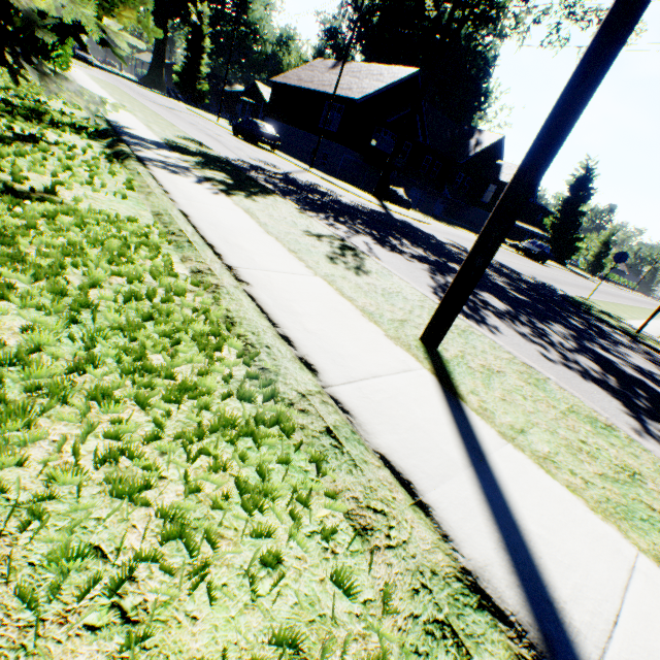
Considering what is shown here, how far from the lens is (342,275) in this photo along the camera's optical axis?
14.4 ft

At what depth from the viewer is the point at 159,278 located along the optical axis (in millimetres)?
2689

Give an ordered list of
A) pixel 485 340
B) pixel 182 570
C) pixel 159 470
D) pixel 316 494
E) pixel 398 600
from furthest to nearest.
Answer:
pixel 485 340 > pixel 316 494 > pixel 159 470 > pixel 398 600 > pixel 182 570

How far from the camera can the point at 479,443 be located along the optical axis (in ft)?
7.38

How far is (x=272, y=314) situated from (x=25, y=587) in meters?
2.06

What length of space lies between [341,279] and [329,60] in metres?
43.9

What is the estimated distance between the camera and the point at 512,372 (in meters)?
3.61

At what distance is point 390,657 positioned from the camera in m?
1.08

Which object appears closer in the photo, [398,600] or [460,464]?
[398,600]

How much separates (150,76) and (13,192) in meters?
95.1

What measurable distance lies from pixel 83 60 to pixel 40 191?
55233mm

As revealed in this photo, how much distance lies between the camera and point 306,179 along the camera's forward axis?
1588cm

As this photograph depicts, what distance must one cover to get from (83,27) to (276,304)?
8.84 ft

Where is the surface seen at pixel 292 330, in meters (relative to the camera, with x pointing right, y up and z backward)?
(-0.30, 0.00, -2.65)

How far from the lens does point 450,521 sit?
5.26ft

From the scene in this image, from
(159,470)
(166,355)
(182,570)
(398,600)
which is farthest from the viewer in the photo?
(166,355)

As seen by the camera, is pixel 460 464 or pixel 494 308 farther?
pixel 494 308

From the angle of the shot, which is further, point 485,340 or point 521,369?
point 485,340

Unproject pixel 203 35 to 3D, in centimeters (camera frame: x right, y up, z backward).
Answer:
(-1958, 4564, -5116)

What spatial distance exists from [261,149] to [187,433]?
89.9 feet

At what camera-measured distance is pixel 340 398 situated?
6.95ft

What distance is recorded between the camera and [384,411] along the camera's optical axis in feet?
7.11

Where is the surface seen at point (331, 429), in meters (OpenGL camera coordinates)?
(0.01, -0.55, -1.84)
